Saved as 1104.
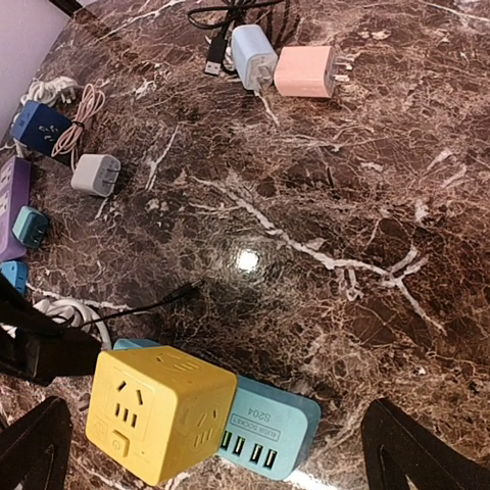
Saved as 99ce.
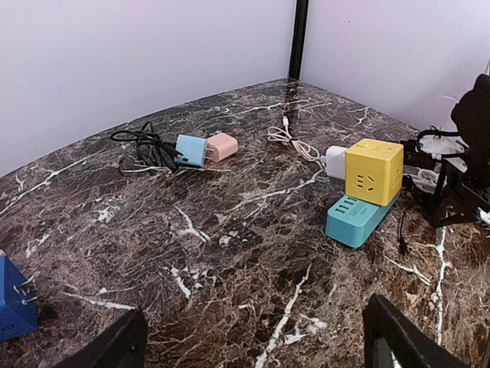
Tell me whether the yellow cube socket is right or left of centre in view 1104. left
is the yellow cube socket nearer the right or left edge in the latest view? right
